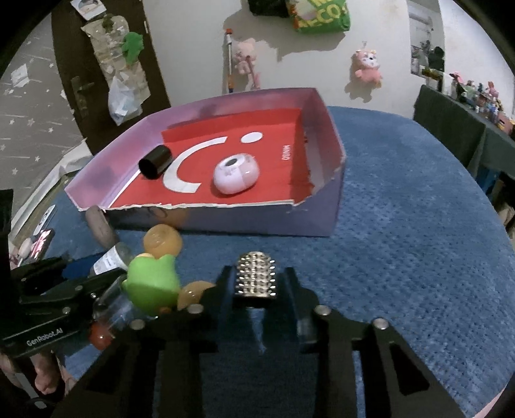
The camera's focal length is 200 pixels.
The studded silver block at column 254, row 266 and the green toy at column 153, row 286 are 66 mm apart.
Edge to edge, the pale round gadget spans 45 mm.
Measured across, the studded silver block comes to 22 mm.
